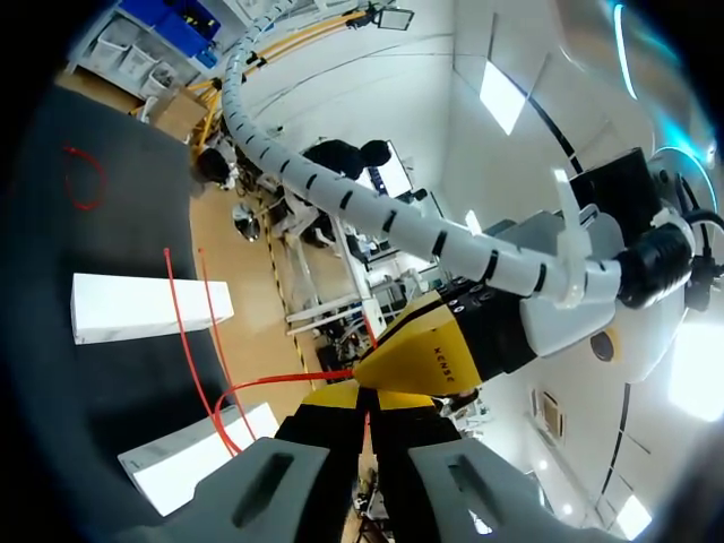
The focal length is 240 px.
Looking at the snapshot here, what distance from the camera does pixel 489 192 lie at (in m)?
3.106

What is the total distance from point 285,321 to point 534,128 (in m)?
2.826

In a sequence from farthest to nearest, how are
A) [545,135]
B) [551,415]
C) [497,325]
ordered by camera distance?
[551,415] > [545,135] > [497,325]

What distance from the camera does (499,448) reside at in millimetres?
3534

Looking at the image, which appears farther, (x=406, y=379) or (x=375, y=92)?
(x=375, y=92)

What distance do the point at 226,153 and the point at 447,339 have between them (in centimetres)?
222.3

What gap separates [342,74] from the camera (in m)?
1.776

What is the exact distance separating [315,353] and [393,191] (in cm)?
176.9

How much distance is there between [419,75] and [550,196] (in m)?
1.998

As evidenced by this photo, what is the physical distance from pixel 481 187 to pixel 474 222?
43.39 inches

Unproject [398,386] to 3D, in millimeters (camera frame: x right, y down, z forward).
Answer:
(11, 41, 83)

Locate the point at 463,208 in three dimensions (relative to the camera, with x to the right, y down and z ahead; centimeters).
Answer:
(200.2, -143.7, 461.1)

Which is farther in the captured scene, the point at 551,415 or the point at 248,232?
the point at 551,415

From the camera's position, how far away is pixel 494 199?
300.7 centimetres

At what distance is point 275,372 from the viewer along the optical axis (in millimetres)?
1570

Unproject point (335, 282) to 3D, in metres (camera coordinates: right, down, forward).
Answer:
(-0.505, 0.082, 3.656)

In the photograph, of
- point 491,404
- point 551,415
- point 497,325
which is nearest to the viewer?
point 497,325

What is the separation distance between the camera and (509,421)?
3638 millimetres

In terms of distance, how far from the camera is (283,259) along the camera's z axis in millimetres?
2332

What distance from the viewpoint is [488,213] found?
3.465 meters

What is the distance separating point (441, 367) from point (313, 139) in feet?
10.714

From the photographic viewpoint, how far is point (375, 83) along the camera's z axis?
6.676 ft

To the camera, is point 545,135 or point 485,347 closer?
point 485,347
